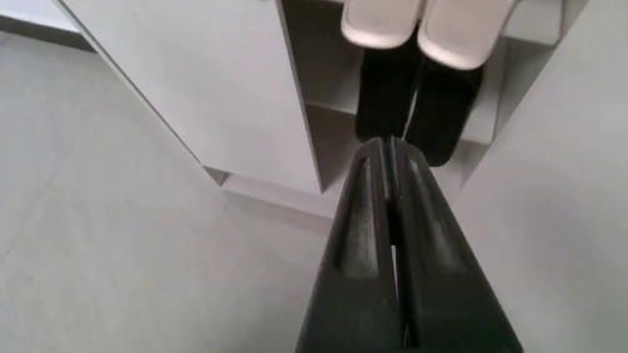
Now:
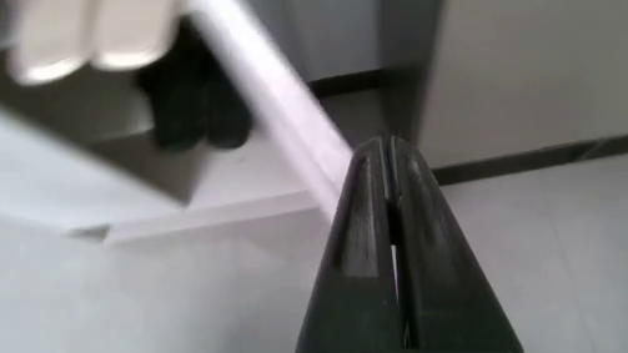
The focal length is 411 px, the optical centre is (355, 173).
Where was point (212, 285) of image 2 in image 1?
[299, 271]
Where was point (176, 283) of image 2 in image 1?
[267, 255]
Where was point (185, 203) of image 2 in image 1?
[323, 188]
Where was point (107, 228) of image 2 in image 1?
[228, 176]
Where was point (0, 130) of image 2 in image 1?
[273, 67]
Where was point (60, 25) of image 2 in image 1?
[389, 1]
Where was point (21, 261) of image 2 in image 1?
[139, 172]
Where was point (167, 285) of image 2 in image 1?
[258, 252]
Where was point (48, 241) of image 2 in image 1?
[168, 165]
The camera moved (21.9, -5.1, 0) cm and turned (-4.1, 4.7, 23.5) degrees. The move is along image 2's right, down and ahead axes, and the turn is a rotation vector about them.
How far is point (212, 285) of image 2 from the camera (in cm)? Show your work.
Same point in image 1: (299, 271)
Lens distortion: small
Without the rotation = (299, 271) rotated by (4.1, -4.7, -23.5) degrees = (304, 263)
Parallax in x = 304 - 212 = 92 px
Pixels from centre = 304 - 355 = -51 px
Depth = (focal length · move right - pixels from centre · move ahead) / parallax = (411 · 21.9 - (-51) · 0) / 92 = (9000.9 - 0) / 92 = 9000.9 / 92 = 97.8 cm
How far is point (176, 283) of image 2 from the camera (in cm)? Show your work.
Same point in image 1: (267, 255)
Lens distortion: small
Without the rotation = (267, 255) rotated by (4.1, -4.7, -23.5) degrees = (268, 262)
Parallax in x = 268 - 176 = 92 px
Pixels from centre = 268 - 355 = -87 px
Depth = (focal length · move right - pixels from centre · move ahead) / parallax = (411 · 21.9 - (-87) · 0) / 92 = (9000.9 - 0) / 92 = 9000.9 / 92 = 97.8 cm
